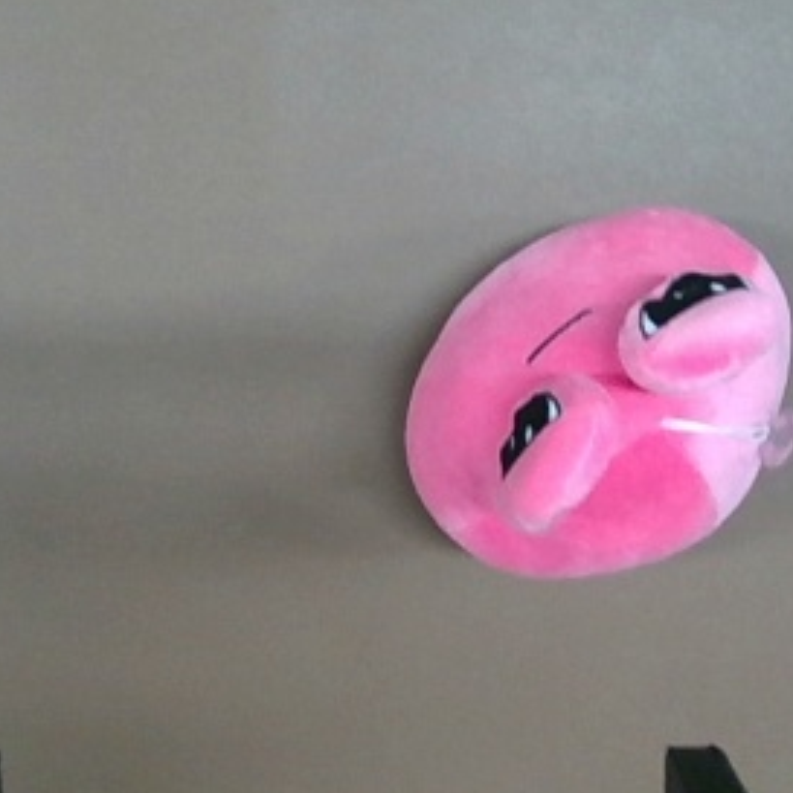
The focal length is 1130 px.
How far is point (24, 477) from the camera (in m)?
0.616
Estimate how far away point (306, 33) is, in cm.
57.4
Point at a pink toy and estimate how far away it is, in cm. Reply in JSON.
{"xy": [599, 413], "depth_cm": 41.3}
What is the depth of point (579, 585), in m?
0.613
